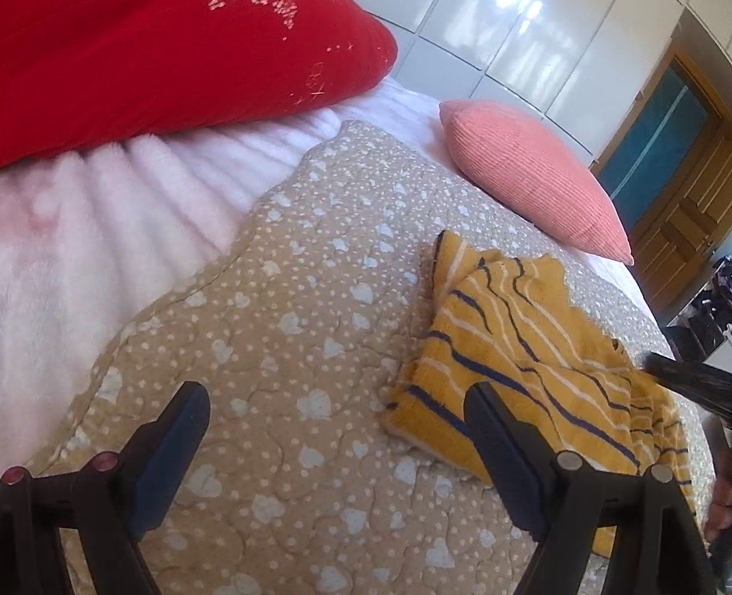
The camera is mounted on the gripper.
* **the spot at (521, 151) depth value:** 48 cm
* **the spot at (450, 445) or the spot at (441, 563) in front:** the spot at (441, 563)
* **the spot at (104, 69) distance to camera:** 15 cm
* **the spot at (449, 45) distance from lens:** 159 cm
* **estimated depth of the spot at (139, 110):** 20 cm
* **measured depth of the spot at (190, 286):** 17 cm
